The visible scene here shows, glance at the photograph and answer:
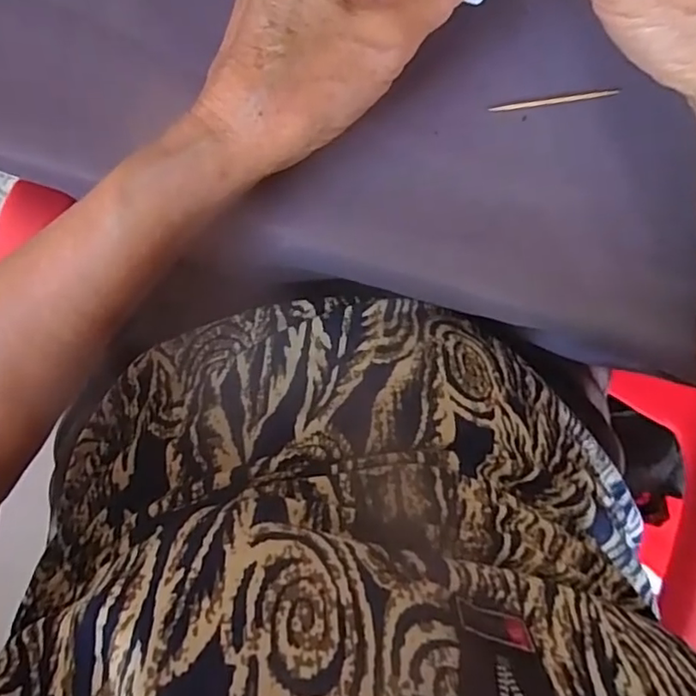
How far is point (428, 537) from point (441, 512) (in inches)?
0.57

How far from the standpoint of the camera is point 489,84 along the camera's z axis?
0.266 meters

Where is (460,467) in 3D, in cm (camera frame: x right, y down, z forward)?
(4.3, 4.6, 26.0)

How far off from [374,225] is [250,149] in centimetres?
9.3

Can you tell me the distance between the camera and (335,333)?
0.296 m

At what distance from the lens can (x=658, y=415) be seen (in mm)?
426

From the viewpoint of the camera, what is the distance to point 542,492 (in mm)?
287

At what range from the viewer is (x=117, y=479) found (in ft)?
0.921

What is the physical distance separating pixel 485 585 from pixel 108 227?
0.177 meters

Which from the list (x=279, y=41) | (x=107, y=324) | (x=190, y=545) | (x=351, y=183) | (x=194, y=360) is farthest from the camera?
(x=194, y=360)

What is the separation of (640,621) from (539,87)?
0.714 ft

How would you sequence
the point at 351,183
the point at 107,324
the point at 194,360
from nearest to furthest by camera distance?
1. the point at 107,324
2. the point at 351,183
3. the point at 194,360

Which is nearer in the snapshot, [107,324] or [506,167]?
[107,324]

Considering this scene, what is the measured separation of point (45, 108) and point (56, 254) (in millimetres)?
83

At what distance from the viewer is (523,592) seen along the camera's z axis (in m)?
0.225

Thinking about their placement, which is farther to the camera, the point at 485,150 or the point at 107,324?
the point at 485,150

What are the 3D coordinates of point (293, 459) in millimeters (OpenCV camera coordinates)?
(-25, 45, 255)

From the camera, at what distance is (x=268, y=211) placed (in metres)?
0.258

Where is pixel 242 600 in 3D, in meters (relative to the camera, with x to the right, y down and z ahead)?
(-0.033, 0.072, 0.182)

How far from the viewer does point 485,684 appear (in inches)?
7.45

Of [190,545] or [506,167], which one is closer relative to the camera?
[190,545]

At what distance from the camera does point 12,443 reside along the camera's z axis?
238mm

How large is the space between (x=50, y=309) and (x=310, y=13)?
139 millimetres
